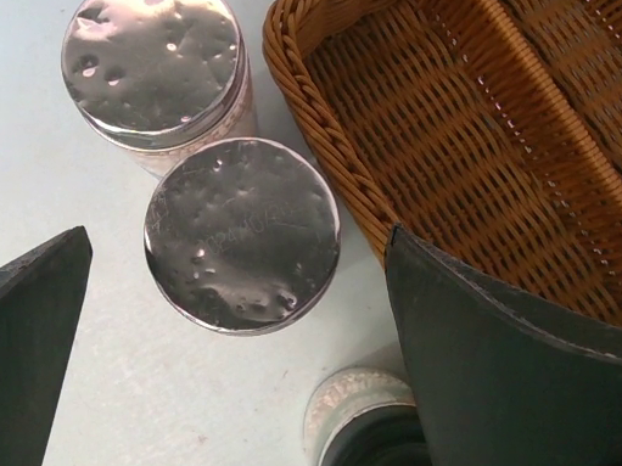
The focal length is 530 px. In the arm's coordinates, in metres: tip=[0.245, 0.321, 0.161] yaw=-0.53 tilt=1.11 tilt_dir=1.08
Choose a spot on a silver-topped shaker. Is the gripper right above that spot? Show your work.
Silver-topped shaker: pixel (241, 230)
Spot straight below the gripper: (234, 240)
Error right in the image: about 0.002 m
Error up in the image: about 0.003 m
Image right, in the arm's axes = (cos(yaw), sin(yaw)) = (cos(-0.53), sin(-0.53)) = (0.863, -0.506)
Image up, in the arm's axes = (-sin(yaw), cos(yaw)) = (0.506, 0.863)
Move = error right * image right + error up * image up = 0.002 * (0.863, -0.506) + 0.003 * (0.506, 0.863) = (0.003, 0.002) m
Goal = tip + move = (0.245, 0.321) + (0.003, 0.002) = (0.248, 0.323) m
Length of the move = sqrt(0.003^2 + 0.002^2) = 0.004 m
Lined up (within 0.02 m)? 0.004 < 0.02, so yes
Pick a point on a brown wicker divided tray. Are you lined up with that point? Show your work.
Brown wicker divided tray: pixel (510, 56)
Spot straight below the gripper: (234, 240)
Error right in the image: about 0.124 m
Error up in the image: about 0.096 m
Image right, in the arm's axes = (cos(yaw), sin(yaw)) = (cos(-0.53), sin(-0.53)) = (0.863, -0.506)
Image up, in the arm's axes = (-sin(yaw), cos(yaw)) = (0.506, 0.863)
Move = error right * image right + error up * image up = 0.124 * (0.863, -0.506) + 0.096 * (0.506, 0.863) = (0.156, 0.020) m
Goal = tip + move = (0.245, 0.321) + (0.156, 0.020) = (0.401, 0.341) m
Length of the move = sqrt(0.156^2 + 0.020^2) = 0.157 m
Lined up (within 0.02 m)? 0.157 >= 0.02, so no
